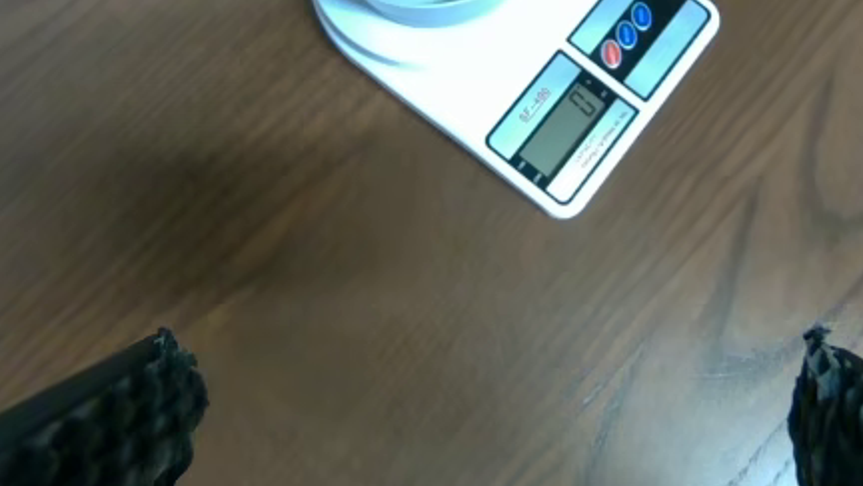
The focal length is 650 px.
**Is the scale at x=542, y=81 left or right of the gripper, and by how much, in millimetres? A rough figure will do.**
23 right

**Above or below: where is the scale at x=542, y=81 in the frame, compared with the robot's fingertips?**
above

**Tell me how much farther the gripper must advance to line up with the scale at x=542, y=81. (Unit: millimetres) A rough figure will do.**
258

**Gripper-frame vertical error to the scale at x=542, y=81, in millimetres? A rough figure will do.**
47 down

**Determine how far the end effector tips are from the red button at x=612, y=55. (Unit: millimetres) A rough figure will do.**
280

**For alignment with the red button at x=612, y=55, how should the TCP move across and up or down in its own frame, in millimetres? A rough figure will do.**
62 right, 36 down

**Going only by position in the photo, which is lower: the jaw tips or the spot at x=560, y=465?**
the spot at x=560, y=465

